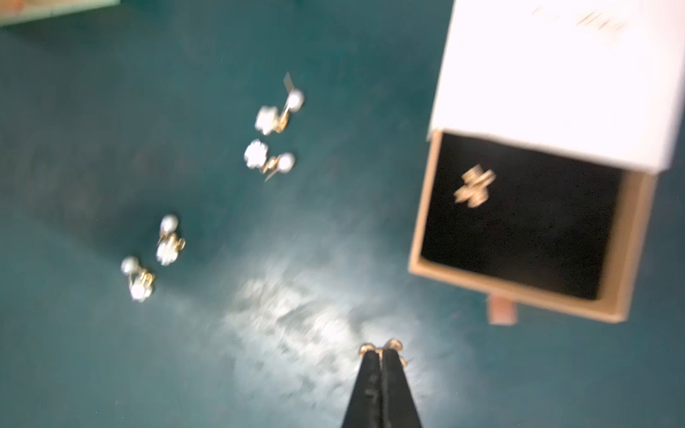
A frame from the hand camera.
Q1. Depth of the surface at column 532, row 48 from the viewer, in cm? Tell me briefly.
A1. About 12.1 centimeters.

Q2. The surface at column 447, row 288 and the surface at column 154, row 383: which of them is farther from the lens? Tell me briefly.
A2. Looks like the surface at column 154, row 383.

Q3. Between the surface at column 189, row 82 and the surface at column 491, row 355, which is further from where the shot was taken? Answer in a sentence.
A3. The surface at column 189, row 82 lies farther out.

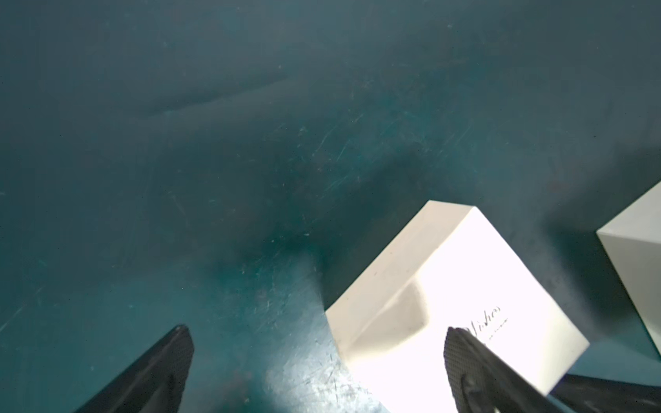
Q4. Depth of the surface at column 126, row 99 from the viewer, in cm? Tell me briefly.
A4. About 11.6 centimeters.

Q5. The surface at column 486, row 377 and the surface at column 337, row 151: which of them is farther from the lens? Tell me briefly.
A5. Looks like the surface at column 337, row 151.

